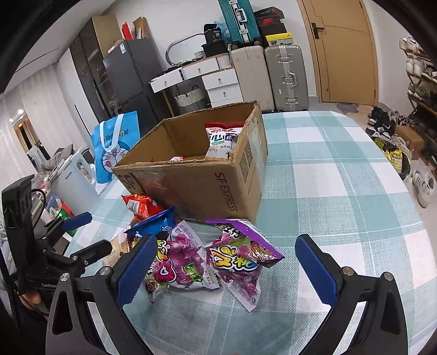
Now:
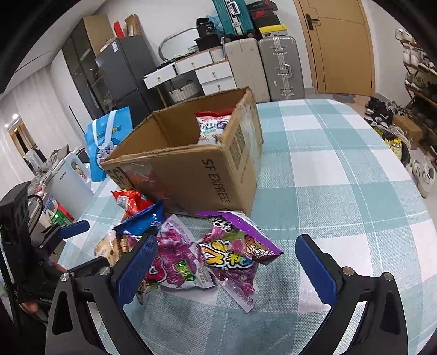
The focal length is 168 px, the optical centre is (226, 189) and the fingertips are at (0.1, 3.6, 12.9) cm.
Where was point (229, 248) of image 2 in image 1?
[236, 252]
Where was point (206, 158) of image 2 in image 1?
[218, 172]
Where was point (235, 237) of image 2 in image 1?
[242, 243]
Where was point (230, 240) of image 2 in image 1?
[237, 245]
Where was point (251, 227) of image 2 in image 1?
[256, 234]
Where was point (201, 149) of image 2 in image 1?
[214, 163]
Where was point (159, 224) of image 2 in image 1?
[169, 229]
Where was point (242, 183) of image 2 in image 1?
[249, 194]
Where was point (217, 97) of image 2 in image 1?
[226, 109]
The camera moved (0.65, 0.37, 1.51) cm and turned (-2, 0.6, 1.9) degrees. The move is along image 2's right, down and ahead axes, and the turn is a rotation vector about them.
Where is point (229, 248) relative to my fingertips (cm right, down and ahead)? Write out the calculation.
In image 1: (236, 252)
Lens distortion: small
Corrected for the turn = (236, 252) rotated by (2, -0.6, -1.9) degrees = (236, 245)
Disparity in x = 236 - 229 = 7 px, too small to triangulate
Estimated depth ≈ 11.6 cm
Right of the camera = (x - centre x) * depth / focal length = (229 - 226) * 11.6 / 168 = 0.2 cm
Down from the camera = (y - centre y) * depth / focal length = (248 - 189) * 11.6 / 168 = 4.1 cm
From the fingertips = (right, down, depth) - fingertips = (0.2, 4.1, 11.6) - (0.1, 3.6, 12.9) = (0.1, 0.5, -1.3) cm
Would the fingertips close on that exact spot? yes
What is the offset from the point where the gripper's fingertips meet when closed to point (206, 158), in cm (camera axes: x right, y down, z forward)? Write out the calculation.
In image 1: (218, 172)
Lens distortion: small
Corrected for the turn = (218, 172) rotated by (2, -0.6, -1.9) degrees = (216, 166)
Disparity in x = 216 - 206 = 10 px
Pixels from centre = 216 - 226 = -10 px
Depth = (focal length * move right - pixels from centre * move ahead) / disparity = (168 * 0.65 - (-10) * 1.51) / 10 = (109.2 - (-15.1)) / 10 = 124.3 / 10 = 12.4 cm
Right of the camera = (x - centre x) * depth / focal length = (206 - 226) * 12.4 / 168 = -1.5 cm
Down from the camera = (y - centre y) * depth / focal length = (158 - 189) * 12.4 / 168 = -2.3 cm
From the fingertips = (right, down, depth) - fingertips = (-1.5, -2.3, 12.4) - (0.1, 3.6, 12.9) = (-1.6, -5.9, -0.5) cm
Would the fingertips close on that exact spot? no
